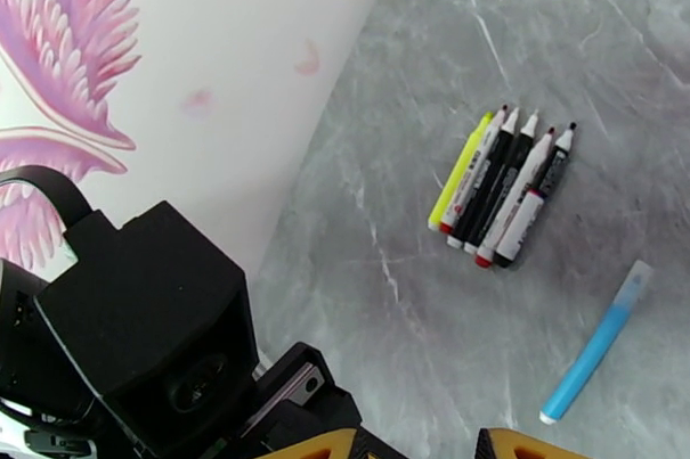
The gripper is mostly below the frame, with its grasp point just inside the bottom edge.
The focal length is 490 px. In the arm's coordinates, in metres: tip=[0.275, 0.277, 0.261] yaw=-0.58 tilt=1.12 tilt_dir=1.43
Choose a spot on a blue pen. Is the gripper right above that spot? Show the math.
Blue pen: pixel (591, 349)
Spot straight below the gripper: (678, 414)
Offset right in the picture ≈ -0.055 m
Offset up in the picture ≈ 0.057 m
Picture right, in the arm's axes = (cos(yaw), sin(yaw)) = (cos(-0.58), sin(-0.58)) = (0.836, -0.548)
Picture up, in the arm's axes = (-sin(yaw), cos(yaw)) = (0.548, 0.836)
Move = offset right × picture right + offset up × picture up = -0.055 × (0.836, -0.548) + 0.057 × (0.548, 0.836) = (-0.015, 0.078) m
Target = tip + move = (0.275, 0.277) + (-0.015, 0.078) = (0.260, 0.355) m
Length of the move = √((-0.015)² + 0.078²) = 0.079 m
Lined up (within 0.02 m)? 0.079 ≥ 0.02, so no
